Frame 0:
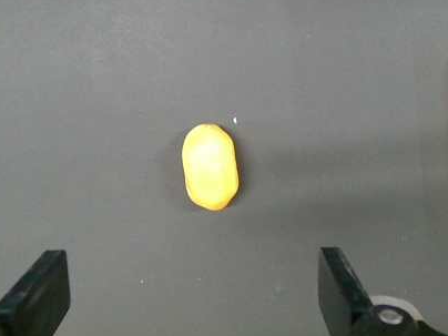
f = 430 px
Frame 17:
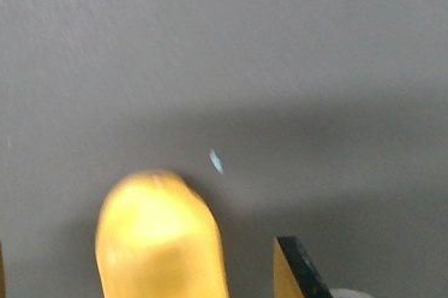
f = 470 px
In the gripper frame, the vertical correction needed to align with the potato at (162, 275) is 1.7 centimetres down.
